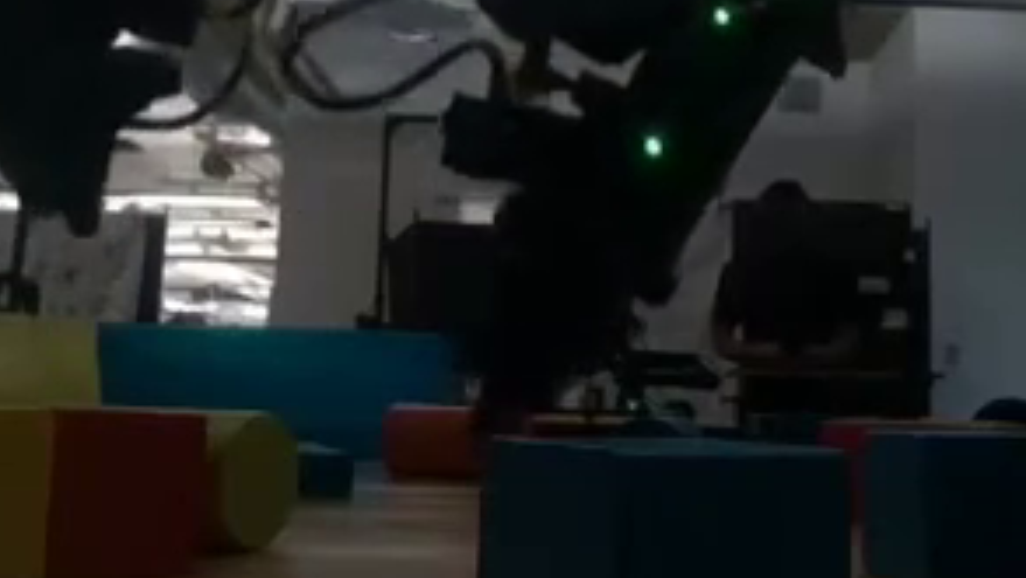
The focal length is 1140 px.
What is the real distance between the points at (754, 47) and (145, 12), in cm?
31.2
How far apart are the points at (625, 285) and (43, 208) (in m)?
0.37
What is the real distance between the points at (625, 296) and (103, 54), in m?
0.27
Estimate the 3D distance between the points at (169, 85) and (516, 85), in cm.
17.4
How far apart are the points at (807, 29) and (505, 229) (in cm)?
15.6
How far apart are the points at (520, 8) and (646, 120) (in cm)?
8.4
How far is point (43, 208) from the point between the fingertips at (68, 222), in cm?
2.2
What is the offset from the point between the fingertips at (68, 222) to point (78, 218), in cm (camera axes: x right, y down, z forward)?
1.7, 0.0, -2.5
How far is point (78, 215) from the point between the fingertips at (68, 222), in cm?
3.1
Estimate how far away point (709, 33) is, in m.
0.46
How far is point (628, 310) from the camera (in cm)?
39.6
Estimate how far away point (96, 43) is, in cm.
51.1
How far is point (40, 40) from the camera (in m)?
0.53
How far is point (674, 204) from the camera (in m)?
0.46
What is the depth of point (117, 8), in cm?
55.4
